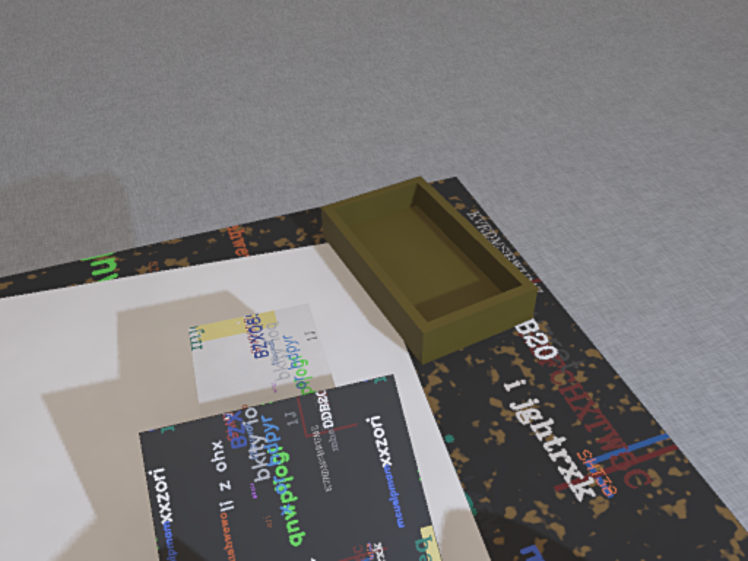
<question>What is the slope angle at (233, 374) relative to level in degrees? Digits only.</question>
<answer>0</answer>
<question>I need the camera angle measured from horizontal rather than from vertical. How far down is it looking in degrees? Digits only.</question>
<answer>41</answer>
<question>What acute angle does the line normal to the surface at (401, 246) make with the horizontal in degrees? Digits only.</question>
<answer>90</answer>
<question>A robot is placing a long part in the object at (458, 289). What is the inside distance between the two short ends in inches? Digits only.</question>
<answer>5</answer>
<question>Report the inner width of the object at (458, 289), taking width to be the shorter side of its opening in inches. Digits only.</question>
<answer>3</answer>
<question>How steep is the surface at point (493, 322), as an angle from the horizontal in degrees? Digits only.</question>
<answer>90</answer>
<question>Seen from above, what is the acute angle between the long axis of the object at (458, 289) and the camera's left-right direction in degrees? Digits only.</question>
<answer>62</answer>
